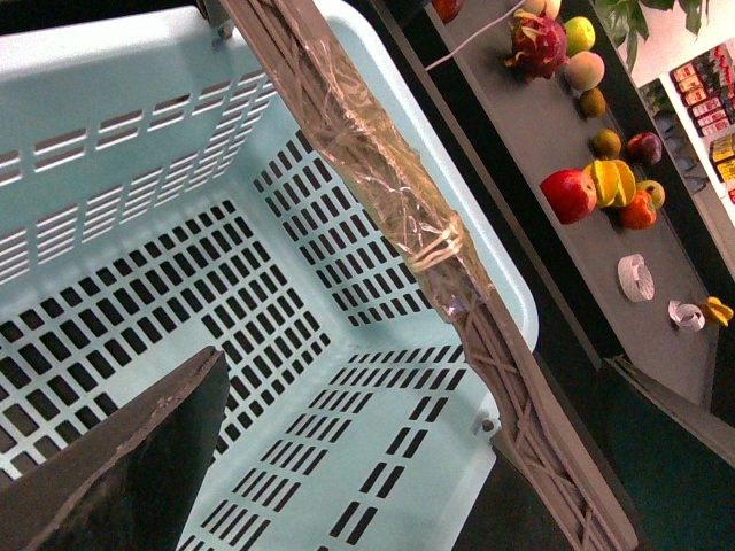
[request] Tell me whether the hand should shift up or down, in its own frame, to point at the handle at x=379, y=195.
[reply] Up.
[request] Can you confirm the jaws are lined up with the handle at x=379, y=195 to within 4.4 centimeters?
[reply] Yes.
